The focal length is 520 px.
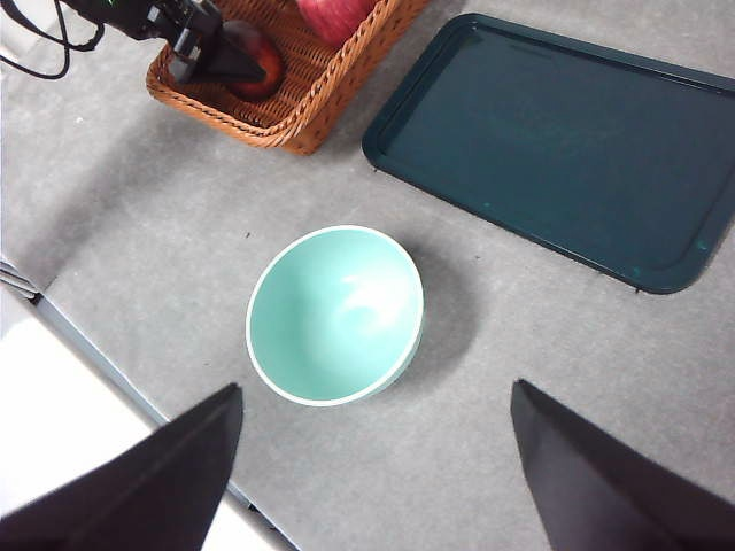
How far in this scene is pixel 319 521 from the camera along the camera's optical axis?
333 mm

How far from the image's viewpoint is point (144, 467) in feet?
0.274

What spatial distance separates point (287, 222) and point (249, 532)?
233mm

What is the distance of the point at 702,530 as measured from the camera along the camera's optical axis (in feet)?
0.217

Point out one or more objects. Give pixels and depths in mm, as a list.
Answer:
- plum (256, 55): 453 mm
- dark flat tray (552, 138): 383 mm

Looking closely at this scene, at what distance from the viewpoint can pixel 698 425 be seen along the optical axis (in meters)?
0.288

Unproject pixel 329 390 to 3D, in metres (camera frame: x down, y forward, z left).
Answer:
(0.076, 0.338, 0.031)

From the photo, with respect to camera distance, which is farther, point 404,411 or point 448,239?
point 448,239

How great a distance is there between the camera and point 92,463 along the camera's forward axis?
40.2 centimetres

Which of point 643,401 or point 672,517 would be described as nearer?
point 672,517

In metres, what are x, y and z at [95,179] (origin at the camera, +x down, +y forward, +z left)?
(-0.097, 0.534, 0.288)

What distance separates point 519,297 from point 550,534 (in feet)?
0.839

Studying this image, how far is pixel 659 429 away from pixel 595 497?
249 millimetres

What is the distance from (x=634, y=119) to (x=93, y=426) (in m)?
0.470

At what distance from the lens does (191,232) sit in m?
0.464

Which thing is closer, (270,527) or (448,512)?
(448,512)

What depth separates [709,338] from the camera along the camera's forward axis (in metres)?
0.303

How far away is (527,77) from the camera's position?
0.411 m
